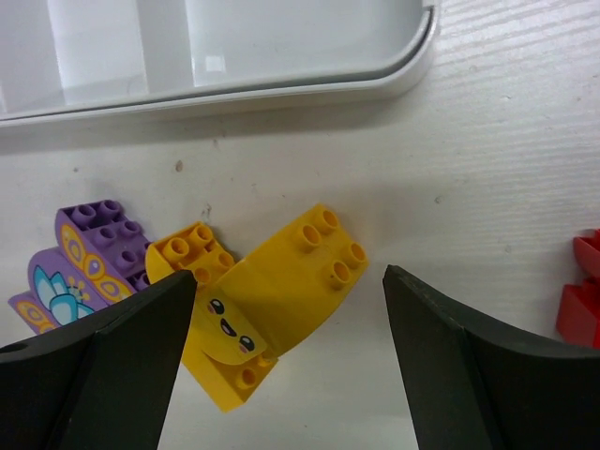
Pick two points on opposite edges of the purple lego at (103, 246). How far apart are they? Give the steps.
True size ≈ 3.5 cm
Edge pixels: (79, 269), (131, 221)
Apparent size = √((131 − 79)² + (269 − 221)²) = 71 px
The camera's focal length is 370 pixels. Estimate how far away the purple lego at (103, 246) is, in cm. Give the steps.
Distance = focal length × true size / apparent size = 370 × 3.5 / 71 = 18.2 cm
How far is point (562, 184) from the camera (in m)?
0.136
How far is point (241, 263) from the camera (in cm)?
12.9
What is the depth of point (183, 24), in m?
0.159
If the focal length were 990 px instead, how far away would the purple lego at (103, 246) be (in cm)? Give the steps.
Distance = focal length × true size / apparent size = 990 × 3.5 / 71 = 48.8 cm
